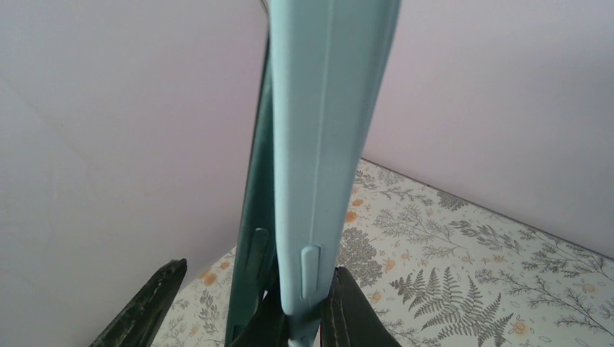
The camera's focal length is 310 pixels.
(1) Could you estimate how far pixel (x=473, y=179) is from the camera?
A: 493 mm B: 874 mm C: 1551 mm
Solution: A
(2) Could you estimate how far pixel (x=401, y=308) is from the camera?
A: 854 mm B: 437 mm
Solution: B
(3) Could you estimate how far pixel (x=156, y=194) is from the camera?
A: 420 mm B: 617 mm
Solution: B
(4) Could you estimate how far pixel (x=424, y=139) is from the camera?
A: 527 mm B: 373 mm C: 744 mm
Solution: A
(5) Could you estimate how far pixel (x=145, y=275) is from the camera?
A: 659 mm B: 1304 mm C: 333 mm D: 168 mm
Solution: A
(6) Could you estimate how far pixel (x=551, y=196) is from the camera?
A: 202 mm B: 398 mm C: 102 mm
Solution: B
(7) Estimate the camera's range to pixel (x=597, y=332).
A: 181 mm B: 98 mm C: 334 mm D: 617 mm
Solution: C
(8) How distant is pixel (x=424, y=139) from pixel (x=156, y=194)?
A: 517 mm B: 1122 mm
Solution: A
